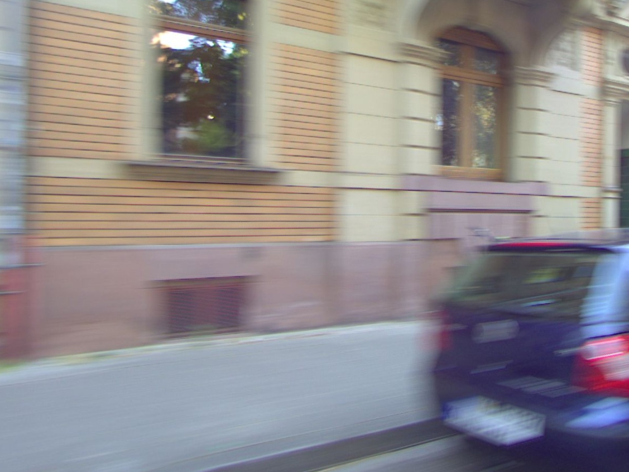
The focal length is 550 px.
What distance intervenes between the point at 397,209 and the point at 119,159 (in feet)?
10.6

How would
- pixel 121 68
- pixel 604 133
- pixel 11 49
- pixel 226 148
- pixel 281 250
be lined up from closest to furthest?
1. pixel 11 49
2. pixel 121 68
3. pixel 281 250
4. pixel 226 148
5. pixel 604 133

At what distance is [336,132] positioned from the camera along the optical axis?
21.1 ft

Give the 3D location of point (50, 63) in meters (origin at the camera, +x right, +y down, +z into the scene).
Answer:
(-2.35, -1.49, 5.06)

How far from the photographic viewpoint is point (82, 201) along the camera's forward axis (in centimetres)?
531

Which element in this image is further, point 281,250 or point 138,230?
point 281,250

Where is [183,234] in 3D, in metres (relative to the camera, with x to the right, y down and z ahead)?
(-1.32, -0.02, 5.74)

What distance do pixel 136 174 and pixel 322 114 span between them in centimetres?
215

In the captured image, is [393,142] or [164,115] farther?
[393,142]

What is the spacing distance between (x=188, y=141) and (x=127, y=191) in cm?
764

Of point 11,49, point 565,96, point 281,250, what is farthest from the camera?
point 565,96

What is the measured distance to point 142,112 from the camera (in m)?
5.47

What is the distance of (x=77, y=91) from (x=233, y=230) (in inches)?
76.6

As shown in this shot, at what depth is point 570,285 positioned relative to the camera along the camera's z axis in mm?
4164

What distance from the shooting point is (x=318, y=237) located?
252 inches

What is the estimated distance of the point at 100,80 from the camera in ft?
17.3

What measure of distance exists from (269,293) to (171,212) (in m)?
1.32

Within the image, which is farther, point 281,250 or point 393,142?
point 393,142

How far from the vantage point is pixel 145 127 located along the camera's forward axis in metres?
5.58

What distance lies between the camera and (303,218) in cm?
632

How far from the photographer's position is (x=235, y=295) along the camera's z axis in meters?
6.02

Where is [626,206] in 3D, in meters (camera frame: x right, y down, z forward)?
(5.80, -0.51, 9.77)

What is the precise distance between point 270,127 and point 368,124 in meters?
1.22
